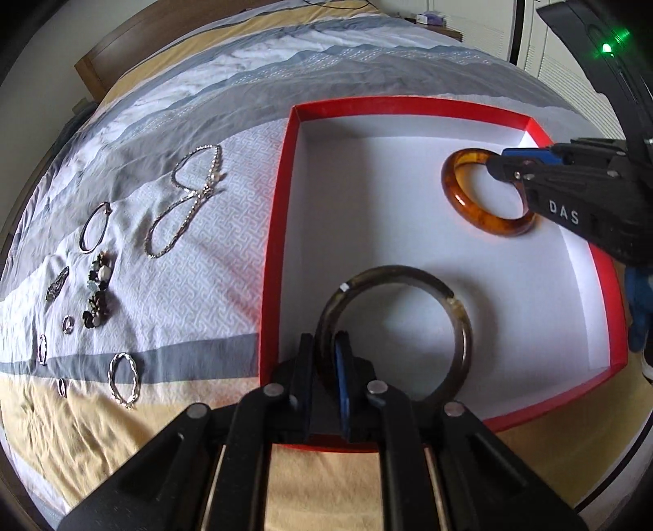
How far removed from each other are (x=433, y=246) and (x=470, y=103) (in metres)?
0.12

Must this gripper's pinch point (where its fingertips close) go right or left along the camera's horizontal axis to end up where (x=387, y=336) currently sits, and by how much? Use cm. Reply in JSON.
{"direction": "right", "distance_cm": 3.2}

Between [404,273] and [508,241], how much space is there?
81 millimetres

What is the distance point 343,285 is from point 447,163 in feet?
0.37

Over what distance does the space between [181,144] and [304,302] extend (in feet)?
0.80

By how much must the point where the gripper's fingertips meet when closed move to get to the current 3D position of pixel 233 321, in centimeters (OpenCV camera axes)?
(-4.9, -0.9, 0.1)

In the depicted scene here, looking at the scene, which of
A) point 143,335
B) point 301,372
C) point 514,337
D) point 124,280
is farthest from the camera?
point 124,280

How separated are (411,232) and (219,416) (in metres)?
0.13

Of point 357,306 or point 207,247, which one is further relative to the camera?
point 207,247

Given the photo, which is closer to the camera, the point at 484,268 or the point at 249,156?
the point at 484,268

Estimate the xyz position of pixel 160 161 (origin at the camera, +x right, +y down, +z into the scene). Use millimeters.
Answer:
(-186, -131, 222)

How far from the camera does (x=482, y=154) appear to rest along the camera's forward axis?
145 millimetres

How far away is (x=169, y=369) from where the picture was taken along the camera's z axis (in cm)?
12.5

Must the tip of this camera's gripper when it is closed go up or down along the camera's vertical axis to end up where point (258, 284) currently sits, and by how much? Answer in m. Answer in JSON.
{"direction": "up", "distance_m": 0.029}

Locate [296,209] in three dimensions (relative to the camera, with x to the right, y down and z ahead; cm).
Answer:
(-1.5, -3.7, 13.9)

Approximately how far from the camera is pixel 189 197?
18.2 centimetres

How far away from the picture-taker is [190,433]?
0.05 meters

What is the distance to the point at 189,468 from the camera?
4.0 cm

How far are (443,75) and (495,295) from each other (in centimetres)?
28.3

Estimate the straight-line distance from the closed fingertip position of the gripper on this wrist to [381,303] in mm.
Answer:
37

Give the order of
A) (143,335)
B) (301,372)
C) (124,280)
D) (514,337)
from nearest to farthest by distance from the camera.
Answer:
(301,372) < (514,337) < (143,335) < (124,280)

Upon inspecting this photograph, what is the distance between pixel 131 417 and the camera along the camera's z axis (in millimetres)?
112

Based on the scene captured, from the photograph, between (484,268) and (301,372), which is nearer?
(301,372)

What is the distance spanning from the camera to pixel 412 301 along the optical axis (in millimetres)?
123

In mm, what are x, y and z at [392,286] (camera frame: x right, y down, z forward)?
(36, 6, 128)

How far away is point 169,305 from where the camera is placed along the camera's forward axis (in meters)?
0.14

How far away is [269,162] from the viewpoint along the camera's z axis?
17.7cm
